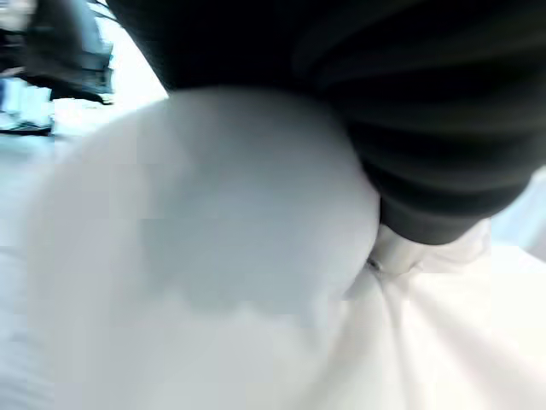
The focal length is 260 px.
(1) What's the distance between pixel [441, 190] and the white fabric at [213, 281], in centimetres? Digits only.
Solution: 7.7
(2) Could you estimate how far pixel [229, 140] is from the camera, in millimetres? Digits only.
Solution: 86
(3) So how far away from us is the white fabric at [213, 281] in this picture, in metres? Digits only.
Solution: 0.087
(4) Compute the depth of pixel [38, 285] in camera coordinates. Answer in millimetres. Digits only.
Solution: 90
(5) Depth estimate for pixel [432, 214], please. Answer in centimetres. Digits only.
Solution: 8.6
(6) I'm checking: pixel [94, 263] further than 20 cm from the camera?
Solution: No.
